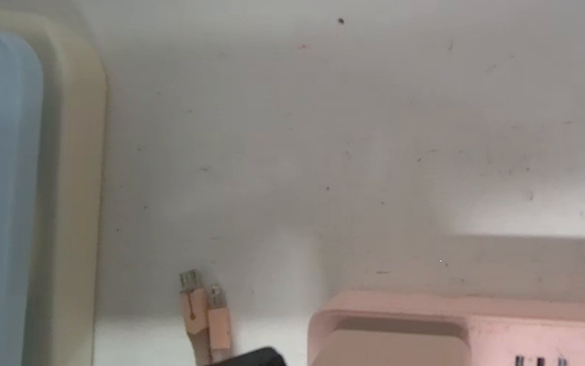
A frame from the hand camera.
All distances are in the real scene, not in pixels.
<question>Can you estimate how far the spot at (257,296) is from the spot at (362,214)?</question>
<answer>approx. 4.8cm</answer>
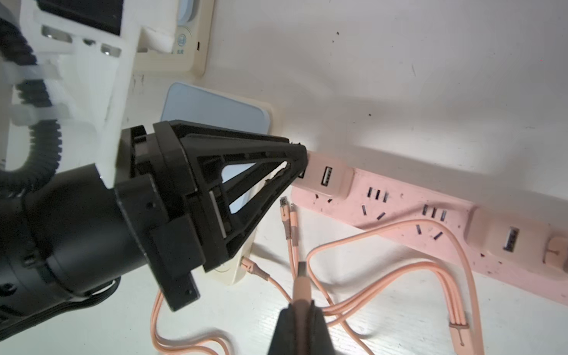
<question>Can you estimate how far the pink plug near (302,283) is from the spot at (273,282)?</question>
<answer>approx. 15.3cm</answer>
